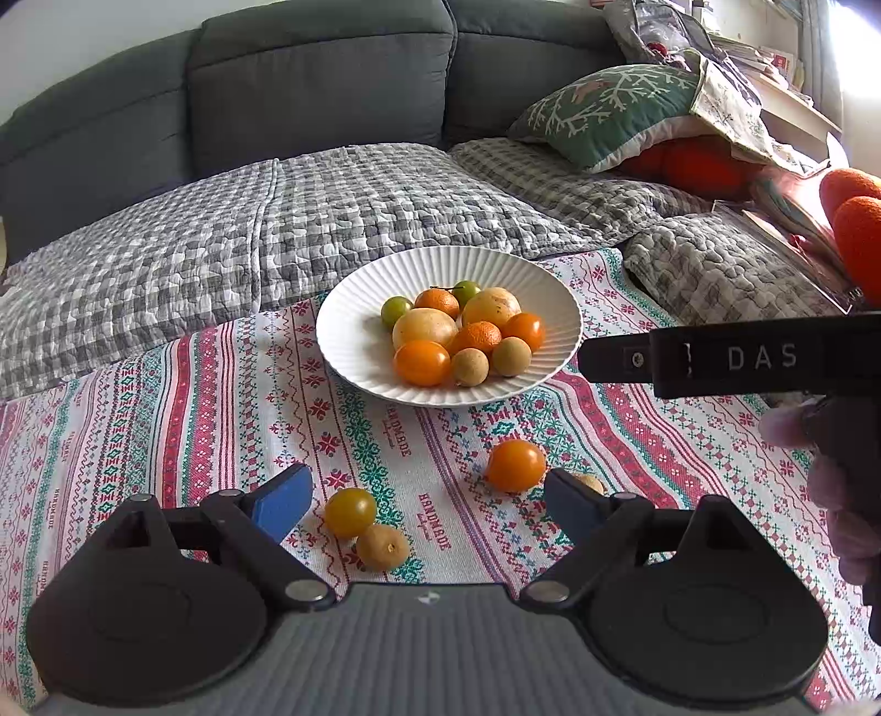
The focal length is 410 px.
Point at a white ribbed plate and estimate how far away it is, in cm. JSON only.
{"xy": [353, 336], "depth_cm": 32.9}
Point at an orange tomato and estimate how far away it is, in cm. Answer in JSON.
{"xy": [420, 361], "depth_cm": 27.6}
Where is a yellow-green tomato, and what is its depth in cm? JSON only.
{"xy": [350, 510], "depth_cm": 22.2}
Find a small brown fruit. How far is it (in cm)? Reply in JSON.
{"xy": [384, 548], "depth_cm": 20.5}
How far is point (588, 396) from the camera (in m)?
0.292
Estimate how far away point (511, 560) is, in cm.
21.6
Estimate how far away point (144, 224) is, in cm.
52.9
